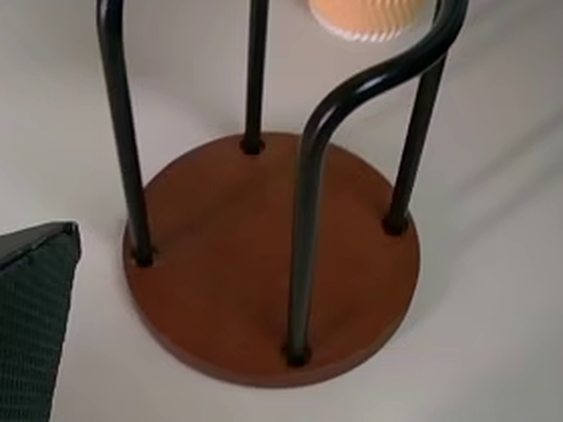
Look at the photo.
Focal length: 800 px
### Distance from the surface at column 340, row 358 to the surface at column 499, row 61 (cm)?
about 17.1 centimeters

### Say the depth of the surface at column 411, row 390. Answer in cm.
about 26.1 centimeters

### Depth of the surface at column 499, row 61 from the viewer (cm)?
about 35.6 centimeters

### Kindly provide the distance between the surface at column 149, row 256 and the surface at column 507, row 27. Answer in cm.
about 20.7 centimeters

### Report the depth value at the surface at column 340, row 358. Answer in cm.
about 25.9 centimeters

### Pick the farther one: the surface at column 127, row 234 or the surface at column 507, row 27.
the surface at column 507, row 27

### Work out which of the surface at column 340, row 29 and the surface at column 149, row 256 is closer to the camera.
the surface at column 149, row 256

